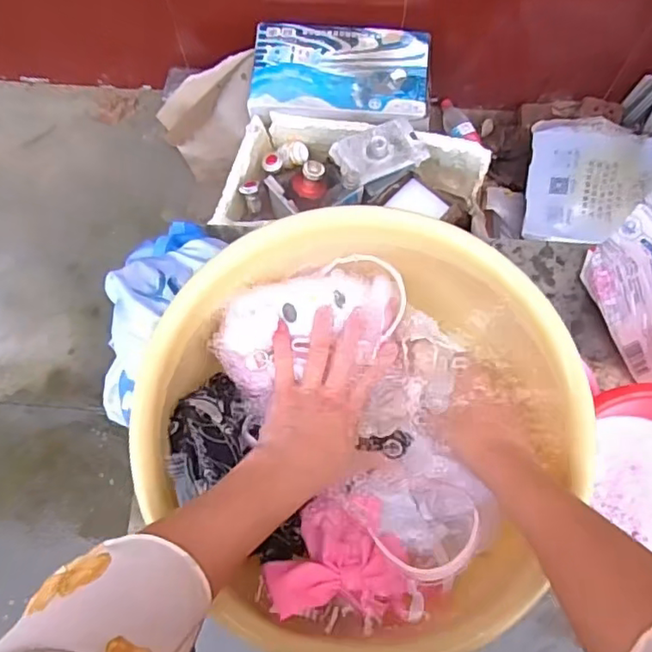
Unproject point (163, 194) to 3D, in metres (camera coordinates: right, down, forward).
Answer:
(-0.478, -0.387, 1.737)

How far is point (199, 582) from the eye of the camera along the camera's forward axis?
0.380 meters

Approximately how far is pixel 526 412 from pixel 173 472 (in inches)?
12.16

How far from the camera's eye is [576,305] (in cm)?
112.6

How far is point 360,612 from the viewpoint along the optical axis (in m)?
0.459

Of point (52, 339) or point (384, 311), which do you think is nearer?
point (384, 311)

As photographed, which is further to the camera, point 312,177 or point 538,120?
point 538,120

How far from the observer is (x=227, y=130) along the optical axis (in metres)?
1.649

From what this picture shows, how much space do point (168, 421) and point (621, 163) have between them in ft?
5.221

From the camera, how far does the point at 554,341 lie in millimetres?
508

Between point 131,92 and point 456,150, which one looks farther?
point 131,92

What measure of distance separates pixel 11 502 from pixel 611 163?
1.799m

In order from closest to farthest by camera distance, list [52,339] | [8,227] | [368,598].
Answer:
[368,598] → [52,339] → [8,227]

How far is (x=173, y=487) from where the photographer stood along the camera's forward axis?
489 millimetres

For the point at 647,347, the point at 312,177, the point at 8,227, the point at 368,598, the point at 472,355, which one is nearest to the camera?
the point at 368,598

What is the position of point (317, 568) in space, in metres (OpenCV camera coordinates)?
(-0.007, 0.193, 0.470)

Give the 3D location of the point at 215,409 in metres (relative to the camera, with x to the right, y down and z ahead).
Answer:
(-0.096, 0.073, 0.514)

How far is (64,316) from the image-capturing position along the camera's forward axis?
155.9 centimetres

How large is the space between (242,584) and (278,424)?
0.422 feet

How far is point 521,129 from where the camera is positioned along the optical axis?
169.7 centimetres

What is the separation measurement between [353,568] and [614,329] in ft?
2.593

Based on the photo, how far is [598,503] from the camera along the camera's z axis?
85.1 cm

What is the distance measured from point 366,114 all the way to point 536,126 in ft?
1.884
